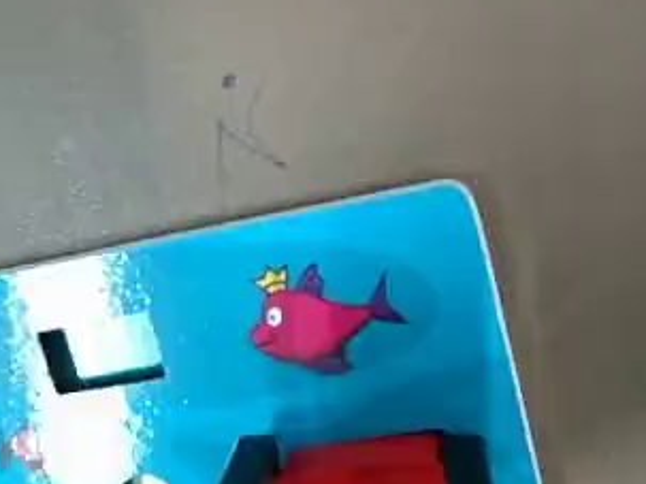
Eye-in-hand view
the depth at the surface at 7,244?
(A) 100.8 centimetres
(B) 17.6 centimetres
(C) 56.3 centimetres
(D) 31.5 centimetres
B
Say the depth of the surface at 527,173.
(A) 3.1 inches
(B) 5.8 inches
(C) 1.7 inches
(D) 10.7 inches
B
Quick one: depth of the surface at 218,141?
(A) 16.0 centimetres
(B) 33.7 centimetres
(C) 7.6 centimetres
A
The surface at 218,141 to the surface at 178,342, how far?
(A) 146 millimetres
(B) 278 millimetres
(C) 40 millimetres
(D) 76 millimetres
C
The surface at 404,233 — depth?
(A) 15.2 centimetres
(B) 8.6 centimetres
A
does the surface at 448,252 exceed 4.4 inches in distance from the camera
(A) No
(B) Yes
B
